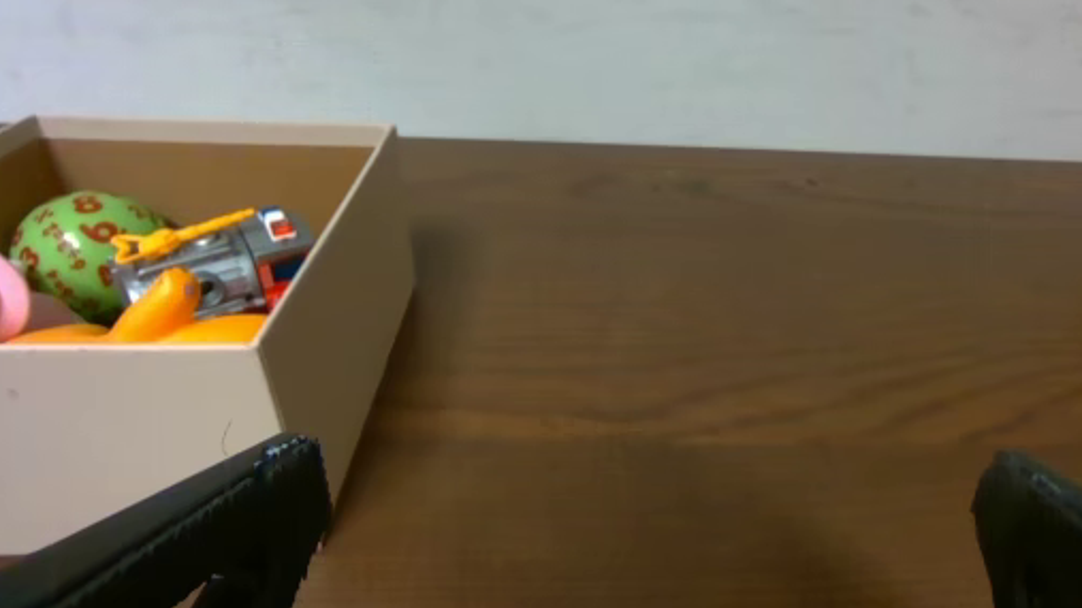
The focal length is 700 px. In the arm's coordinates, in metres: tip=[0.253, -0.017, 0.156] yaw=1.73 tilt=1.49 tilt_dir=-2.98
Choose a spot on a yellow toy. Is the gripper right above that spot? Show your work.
Yellow toy: at (154, 321)
Spot straight below the gripper: below the picture
Gap right in the picture ≈ -0.198 m
Gap up in the picture ≈ 0.158 m
Picture right, in the arm's axes = (cos(yaw), sin(yaw)) = (cos(1.73), sin(1.73)) = (-0.159, 0.987)
Picture up, in the arm's axes = (-sin(yaw), cos(yaw)) = (-0.987, -0.159)
Move = gap right × picture right + gap up × picture up = -0.198 × (-0.159, 0.987) + 0.158 × (-0.987, -0.159) = (-0.124, -0.221) m
Target = tip + move = (0.253, -0.017) + (-0.124, -0.221) = (0.129, -0.238) m
Length of the move = √((-0.124)² + (-0.221)²) = 0.253 m
Lined up (within 0.02 m)? 0.253 ≥ 0.02, so no
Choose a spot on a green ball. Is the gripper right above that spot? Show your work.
Green ball: at (60, 244)
Spot straight below the gripper: below the picture
Gap right in the picture ≈ -0.278 m
Gap up in the picture ≈ 0.214 m
Picture right, in the arm's axes = (cos(yaw), sin(yaw)) = (cos(1.73), sin(1.73)) = (-0.159, 0.987)
Picture up, in the arm's axes = (-sin(yaw), cos(yaw)) = (-0.987, -0.159)
Move = gap right × picture right + gap up × picture up = -0.278 × (-0.159, 0.987) + 0.214 × (-0.987, -0.159) = (-0.167, -0.308) m
Target = tip + move = (0.253, -0.017) + (-0.167, -0.308) = (0.086, -0.325) m
Length of the move = √((-0.167)² + (-0.308)²) = 0.350 m
Lined up (within 0.02 m)? 0.350 ≥ 0.02, so no
